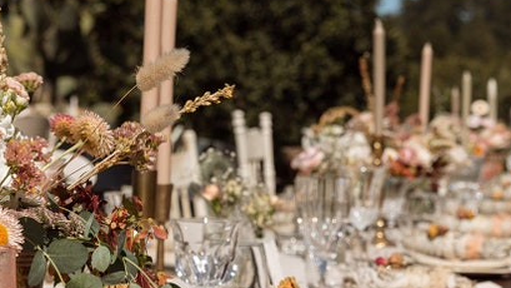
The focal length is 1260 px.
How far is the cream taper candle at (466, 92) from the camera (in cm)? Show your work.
Edges: (465, 70), (465, 121)
True size ~ 22.8 cm
Size in the image = 121 - 70 = 51 px
Depth = focal length * true size / size in the image = 1260 * 22.8 / 51 = 563.3 cm
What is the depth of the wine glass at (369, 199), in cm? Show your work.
Edges: (366, 166), (364, 232)
True size ~ 13.2 cm
Size in the image = sqrt((366 - 364)**2 + (232 - 166)**2) = 66 px
Depth = focal length * true size / size in the image = 1260 * 13.2 / 66 = 252.0 cm
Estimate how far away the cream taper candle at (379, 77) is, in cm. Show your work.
Edges: (378, 18), (378, 135)
True size ~ 26.9 cm
Size in the image = 135 - 18 = 117 px
Depth = focal length * true size / size in the image = 1260 * 26.9 / 117 = 289.7 cm
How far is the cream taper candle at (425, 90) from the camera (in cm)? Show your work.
Edges: (427, 42), (422, 127)
True size ~ 26.0 cm
Size in the image = sqrt((427 - 422)**2 + (127 - 42)**2) = 85 px
Depth = focal length * true size / size in the image = 1260 * 26.0 / 85 = 385.4 cm
